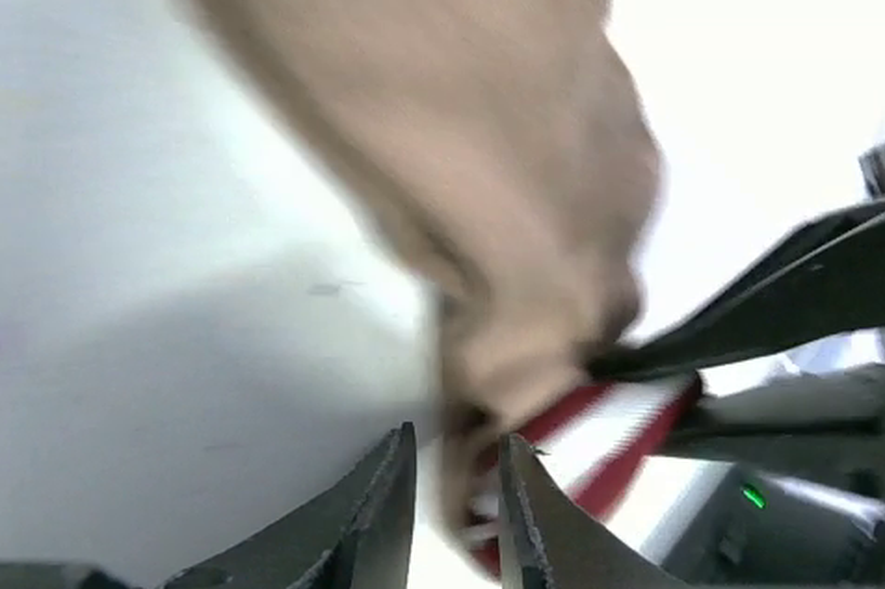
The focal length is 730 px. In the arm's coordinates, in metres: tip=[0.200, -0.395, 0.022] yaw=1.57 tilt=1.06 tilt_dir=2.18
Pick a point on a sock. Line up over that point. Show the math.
Sock: pixel (488, 155)
Going straight down, the gripper lands at: (405, 431)
Error right in the picture ≈ 0.024 m
Error up in the picture ≈ 0.056 m
Picture right, in the arm's axes = (cos(yaw), sin(yaw)) = (cos(1.57), sin(1.57)) = (0.001, 1.000)
Picture up, in the arm's axes = (-sin(yaw), cos(yaw)) = (-1.000, 0.001)
Move = error right × picture right + error up × picture up = 0.024 × (0.001, 1.000) + 0.056 × (-1.000, 0.001) = (-0.056, 0.024) m
New position = tip + move = (0.200, -0.395) + (-0.056, 0.024) = (0.144, -0.371) m
Distance to move = √((-0.056)² + 0.024²) = 0.061 m
Lined up before the move (within 0.02 m)? 0.061 ≥ 0.02, so no
